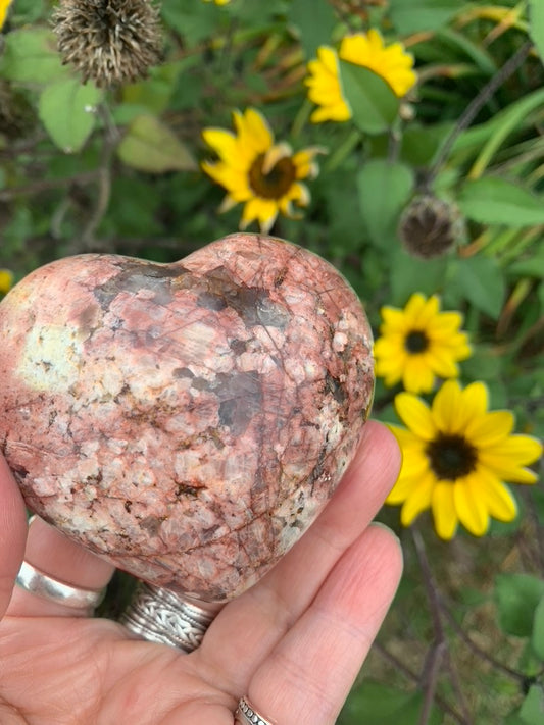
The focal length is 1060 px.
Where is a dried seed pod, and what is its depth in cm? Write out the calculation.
Pixel: (430, 226)
Opposite edges: (404, 246), (455, 208)
Size in the image = √((455 - 404)² + (246 - 208)²) = 64 px
Real size ≈ 2.5 cm
Distance = focal length × real size / size in the image = 1060 × 2.5 / 64 = 41.4 cm
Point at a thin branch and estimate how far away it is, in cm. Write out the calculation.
Pixel: (479, 105)
Opposite edges: (426, 186), (529, 41)
Size in the image = √((529 - 426)² + (186 - 41)²) = 178 px
Real size ≈ 7.0 cm
Distance = focal length × real size / size in the image = 1060 × 7.0 / 178 = 41.7 cm
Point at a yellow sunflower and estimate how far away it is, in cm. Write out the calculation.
Pixel: (258, 170)
Opposite edges: (221, 128), (297, 215)
Size in the image = √((297 - 221)² + (215 - 128)²) = 116 px
Real size ≈ 4.8 cm
Distance = focal length × real size / size in the image = 1060 × 4.8 / 116 = 43.9 cm
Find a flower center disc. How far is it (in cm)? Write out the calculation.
Pixel: (451, 457)
Opposite edges: (427, 449), (475, 464)
Size in the image = √((475 - 427)² + (464 - 449)²) = 50 px
Real size ≈ 2.0 cm
Distance = focal length × real size / size in the image = 1060 × 2.0 / 50 = 42.4 cm
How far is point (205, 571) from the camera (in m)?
0.348
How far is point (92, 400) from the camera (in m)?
0.336
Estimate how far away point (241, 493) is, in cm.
34.1
